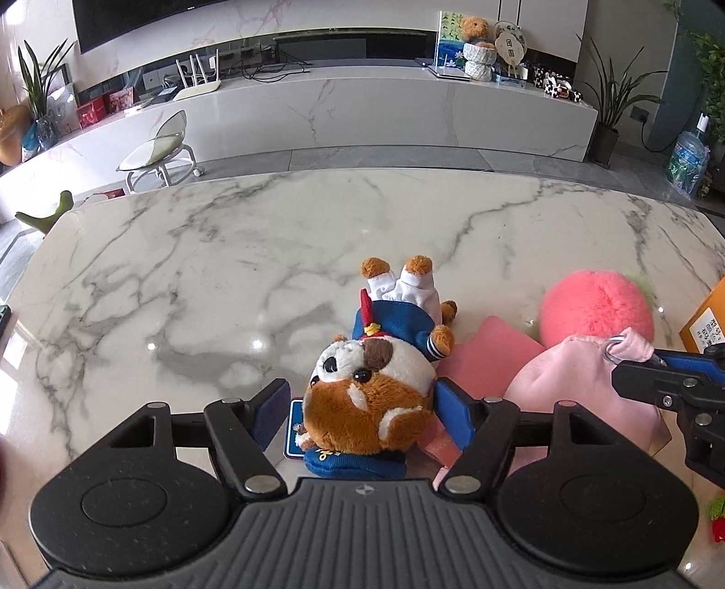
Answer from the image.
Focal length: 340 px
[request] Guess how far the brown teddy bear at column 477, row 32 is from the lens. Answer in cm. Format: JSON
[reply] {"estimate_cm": 105.9}
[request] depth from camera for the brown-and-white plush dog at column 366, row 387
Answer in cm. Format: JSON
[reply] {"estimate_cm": 14.5}
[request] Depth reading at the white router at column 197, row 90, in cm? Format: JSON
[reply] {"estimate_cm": 110.1}
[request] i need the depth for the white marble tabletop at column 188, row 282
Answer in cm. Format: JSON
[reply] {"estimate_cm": 26.6}
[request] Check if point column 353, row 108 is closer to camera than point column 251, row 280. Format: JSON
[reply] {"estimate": false}
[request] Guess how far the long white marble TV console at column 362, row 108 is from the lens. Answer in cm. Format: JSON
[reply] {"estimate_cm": 120.1}
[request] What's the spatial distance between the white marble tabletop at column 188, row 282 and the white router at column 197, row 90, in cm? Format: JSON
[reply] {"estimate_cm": 129.3}
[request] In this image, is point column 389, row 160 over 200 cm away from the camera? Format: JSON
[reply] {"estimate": false}
